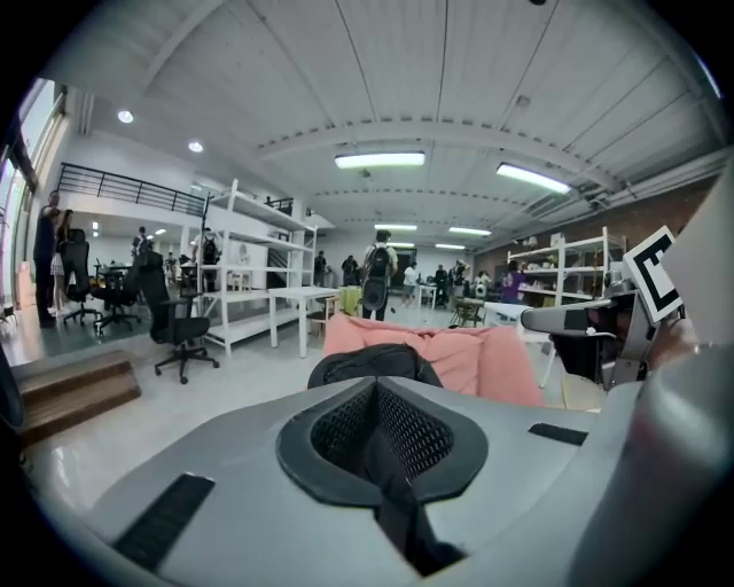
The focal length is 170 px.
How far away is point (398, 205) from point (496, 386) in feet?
15.08

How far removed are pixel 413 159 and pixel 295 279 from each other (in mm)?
3046

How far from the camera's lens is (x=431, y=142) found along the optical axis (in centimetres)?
187.1

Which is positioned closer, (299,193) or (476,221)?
(299,193)

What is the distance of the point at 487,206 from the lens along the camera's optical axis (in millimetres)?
3474

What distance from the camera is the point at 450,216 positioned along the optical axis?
4.48 metres

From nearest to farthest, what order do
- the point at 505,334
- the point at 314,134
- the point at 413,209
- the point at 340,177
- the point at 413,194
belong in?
the point at 505,334 < the point at 314,134 < the point at 340,177 < the point at 413,194 < the point at 413,209

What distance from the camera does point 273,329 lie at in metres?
2.04

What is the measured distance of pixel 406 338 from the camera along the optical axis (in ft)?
1.71

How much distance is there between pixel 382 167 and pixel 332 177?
1030mm

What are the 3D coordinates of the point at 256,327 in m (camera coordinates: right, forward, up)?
(-1.621, 2.172, -0.487)

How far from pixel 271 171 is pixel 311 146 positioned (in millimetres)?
1210

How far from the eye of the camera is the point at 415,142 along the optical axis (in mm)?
1923

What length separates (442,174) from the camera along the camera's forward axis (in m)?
2.63

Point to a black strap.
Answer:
[397, 505]

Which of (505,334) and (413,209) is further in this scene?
(413,209)

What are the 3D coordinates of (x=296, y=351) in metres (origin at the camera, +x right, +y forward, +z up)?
(-0.955, 2.059, -0.749)

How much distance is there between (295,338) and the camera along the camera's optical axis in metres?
2.44
